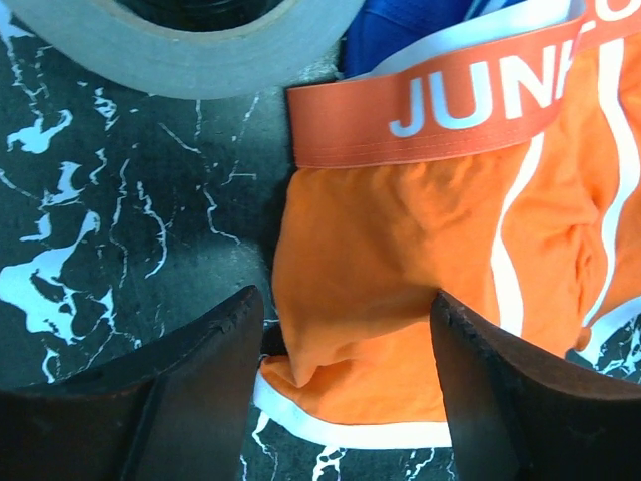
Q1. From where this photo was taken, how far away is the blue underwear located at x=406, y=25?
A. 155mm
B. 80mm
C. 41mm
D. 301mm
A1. A. 155mm

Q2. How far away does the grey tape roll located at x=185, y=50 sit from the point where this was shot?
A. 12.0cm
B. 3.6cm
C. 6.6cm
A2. A. 12.0cm

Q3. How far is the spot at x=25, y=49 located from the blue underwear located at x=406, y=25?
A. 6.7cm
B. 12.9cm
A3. B. 12.9cm

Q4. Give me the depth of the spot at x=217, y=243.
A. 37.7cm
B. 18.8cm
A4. B. 18.8cm

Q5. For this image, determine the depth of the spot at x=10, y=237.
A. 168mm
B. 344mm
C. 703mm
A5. A. 168mm

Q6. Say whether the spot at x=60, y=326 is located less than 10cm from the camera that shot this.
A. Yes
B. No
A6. B. No

